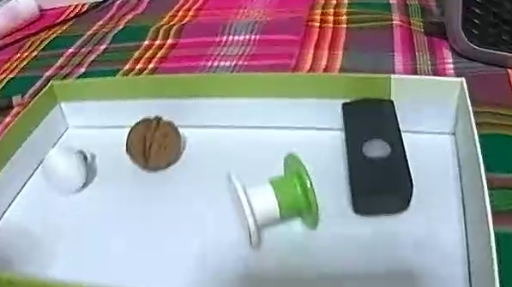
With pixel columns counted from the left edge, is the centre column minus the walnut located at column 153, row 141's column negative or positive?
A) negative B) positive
B
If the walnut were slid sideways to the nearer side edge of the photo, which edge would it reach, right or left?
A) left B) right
A
